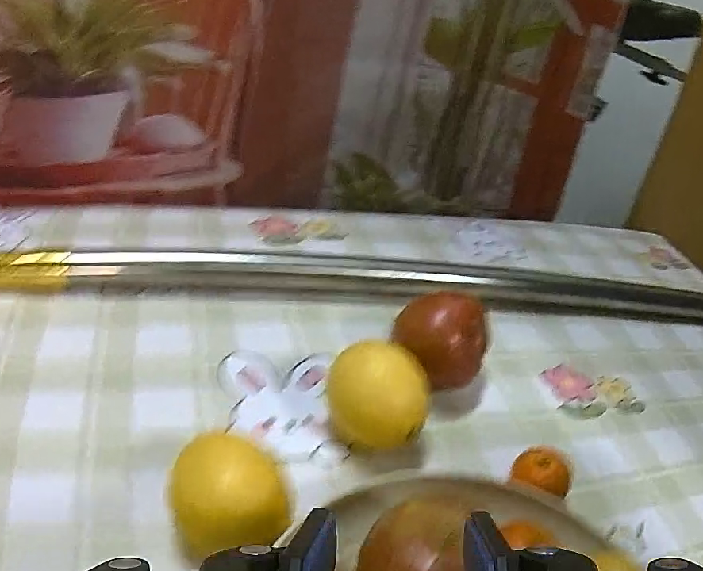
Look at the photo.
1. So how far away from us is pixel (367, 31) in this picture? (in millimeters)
675 mm
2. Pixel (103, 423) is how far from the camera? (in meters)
0.293 m
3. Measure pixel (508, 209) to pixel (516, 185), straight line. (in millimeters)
40 mm
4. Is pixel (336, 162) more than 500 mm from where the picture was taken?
Yes
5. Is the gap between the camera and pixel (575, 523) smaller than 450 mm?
Yes
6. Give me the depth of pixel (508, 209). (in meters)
0.875 m
